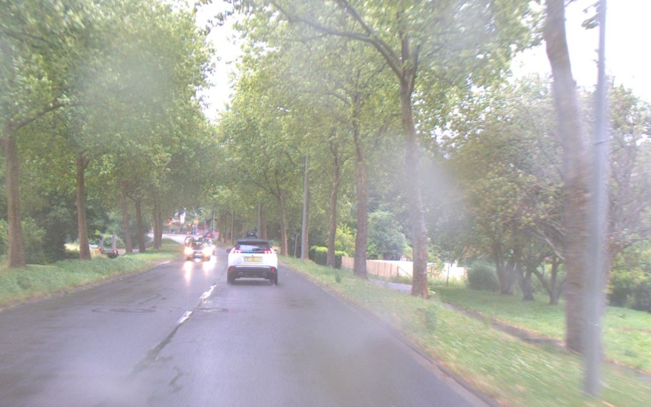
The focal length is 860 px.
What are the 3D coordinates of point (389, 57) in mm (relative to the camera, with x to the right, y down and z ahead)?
(1989, -4358, 27366)

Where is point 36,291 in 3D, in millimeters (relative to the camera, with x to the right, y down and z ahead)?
(-7193, 2080, 21122)

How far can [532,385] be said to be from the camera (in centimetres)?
855

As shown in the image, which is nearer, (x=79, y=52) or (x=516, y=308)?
(x=79, y=52)

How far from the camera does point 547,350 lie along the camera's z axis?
12.3m

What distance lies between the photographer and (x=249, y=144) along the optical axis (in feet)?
214

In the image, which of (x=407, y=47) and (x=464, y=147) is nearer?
(x=407, y=47)

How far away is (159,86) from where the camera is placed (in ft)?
108

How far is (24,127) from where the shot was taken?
33.3 meters

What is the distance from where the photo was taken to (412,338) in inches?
540

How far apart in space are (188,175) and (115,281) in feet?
130

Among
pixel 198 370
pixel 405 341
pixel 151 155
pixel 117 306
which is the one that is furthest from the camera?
pixel 151 155

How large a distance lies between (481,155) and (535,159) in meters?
2.40

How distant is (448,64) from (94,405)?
62.9ft

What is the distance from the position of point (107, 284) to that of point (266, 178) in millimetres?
50384

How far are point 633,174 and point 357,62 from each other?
15758 millimetres

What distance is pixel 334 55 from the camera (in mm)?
33790

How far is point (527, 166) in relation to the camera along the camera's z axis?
43307mm

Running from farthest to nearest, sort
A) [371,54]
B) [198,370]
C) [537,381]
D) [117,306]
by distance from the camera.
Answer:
[371,54], [117,306], [198,370], [537,381]

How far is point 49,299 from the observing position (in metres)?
20.9

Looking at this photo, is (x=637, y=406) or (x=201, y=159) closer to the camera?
(x=637, y=406)

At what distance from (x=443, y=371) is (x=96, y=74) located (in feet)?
54.0

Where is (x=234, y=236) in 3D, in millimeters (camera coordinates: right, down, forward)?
(-3064, 1070, 28945)
